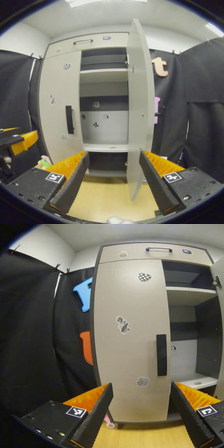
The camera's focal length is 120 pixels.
Relative to the camera, the point at (179, 300) sits at a depth of 18.0 in.
The segment joining the beige shoe cabinet at (130, 252) and the dark vertical handle at (161, 355) has a length of 19.1 in.
Straight-line distance, the top drawer at (159, 254) to the point at (208, 377): 27.4 in.
Looking through the camera, the point at (135, 381) is about 14.6 in away.
From where the picture was taken, the beige shoe cabinet at (130, 252) is about 14.1 in away.
